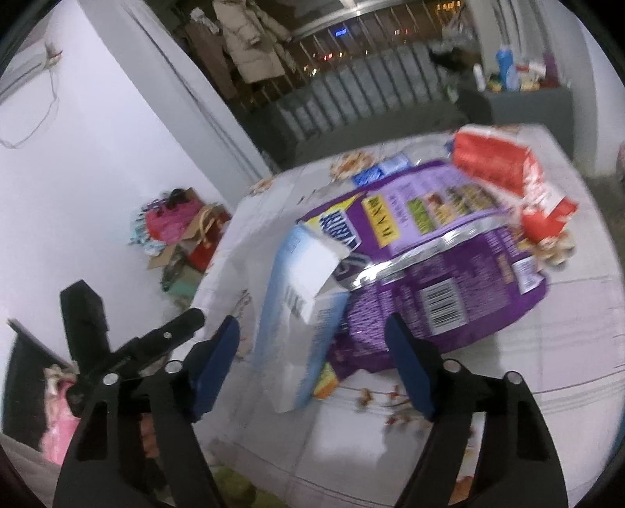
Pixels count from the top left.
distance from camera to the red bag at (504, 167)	6.7 inches
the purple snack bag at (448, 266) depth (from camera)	6.1 inches
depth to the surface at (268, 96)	79.0 inches
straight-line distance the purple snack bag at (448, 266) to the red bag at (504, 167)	5.4 inches
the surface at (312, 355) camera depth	6.7 inches
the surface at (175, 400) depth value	2.3 inches
